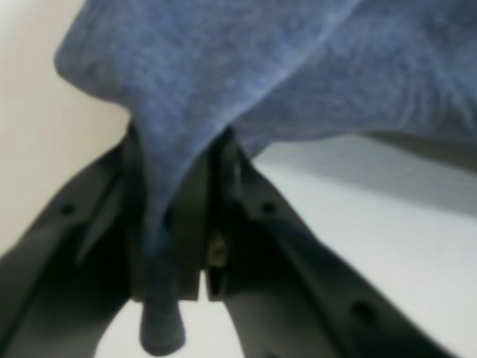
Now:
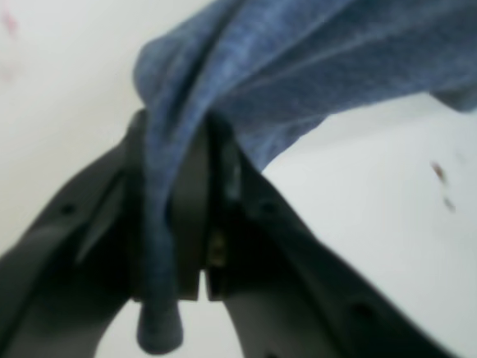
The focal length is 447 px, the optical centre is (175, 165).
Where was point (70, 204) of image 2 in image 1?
on the gripper
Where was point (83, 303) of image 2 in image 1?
on the gripper
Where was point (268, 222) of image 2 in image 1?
on the gripper
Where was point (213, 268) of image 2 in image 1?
on the gripper
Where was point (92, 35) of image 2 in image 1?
out of view
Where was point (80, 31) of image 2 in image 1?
out of view
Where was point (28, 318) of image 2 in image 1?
on the gripper
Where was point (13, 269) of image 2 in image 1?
on the gripper
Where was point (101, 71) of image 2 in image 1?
out of view
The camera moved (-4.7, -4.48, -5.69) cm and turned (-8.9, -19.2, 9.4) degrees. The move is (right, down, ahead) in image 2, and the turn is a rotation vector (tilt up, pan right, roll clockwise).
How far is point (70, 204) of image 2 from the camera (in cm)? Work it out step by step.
In image 1: it moves with the camera, so can't triangulate
Depth ≈ 8.9 cm
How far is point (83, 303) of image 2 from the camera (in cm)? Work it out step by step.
In image 1: it moves with the camera, so can't triangulate
Depth ≈ 8.2 cm
